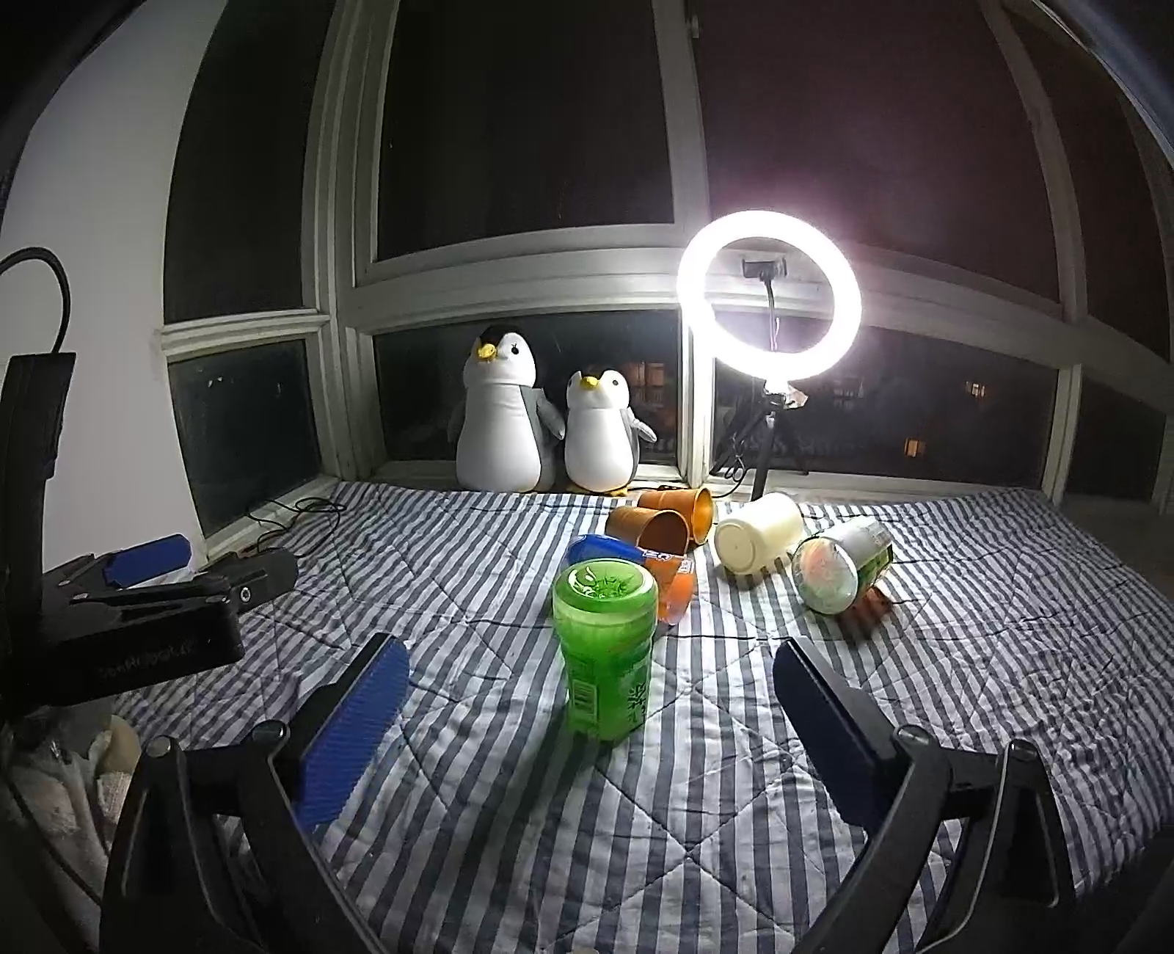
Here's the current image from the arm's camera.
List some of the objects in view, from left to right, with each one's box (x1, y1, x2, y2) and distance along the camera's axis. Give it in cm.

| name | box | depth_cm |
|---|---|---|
| penguin plush toy | [449, 326, 565, 492] | 74.4 |
| green plastic bottle | [553, 559, 657, 740] | 26.4 |
| clear plastic container | [563, 534, 696, 626] | 40.7 |
| blue plastic lid | [564, 534, 645, 566] | 45.8 |
| penguin plush toy | [565, 370, 657, 495] | 75.4 |
| orange cup | [605, 506, 690, 556] | 52.6 |
| orange cup | [638, 487, 714, 545] | 58.1 |
| white ring light | [677, 211, 861, 382] | 54.1 |
| clear plastic container | [792, 517, 893, 615] | 40.4 |

